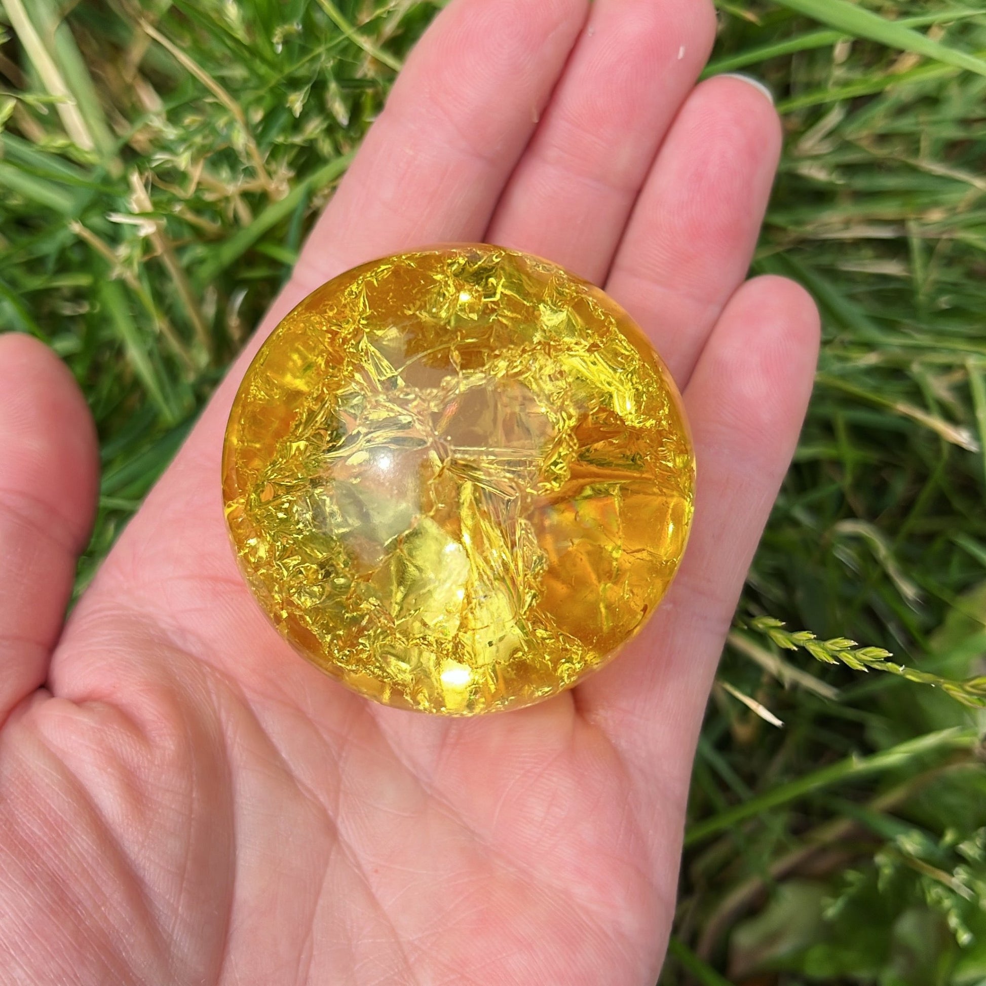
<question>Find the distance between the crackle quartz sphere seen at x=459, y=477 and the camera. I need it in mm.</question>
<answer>159 mm</answer>
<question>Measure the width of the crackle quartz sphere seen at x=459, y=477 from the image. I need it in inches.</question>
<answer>2.0 in</answer>
